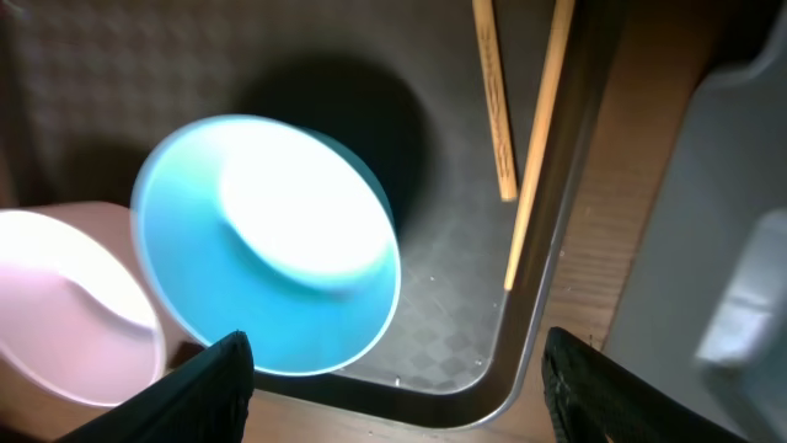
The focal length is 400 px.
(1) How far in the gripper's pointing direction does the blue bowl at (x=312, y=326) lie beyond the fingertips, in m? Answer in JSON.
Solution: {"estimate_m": 0.085}
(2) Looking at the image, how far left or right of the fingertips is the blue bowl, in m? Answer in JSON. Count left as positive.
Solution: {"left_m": 0.038}
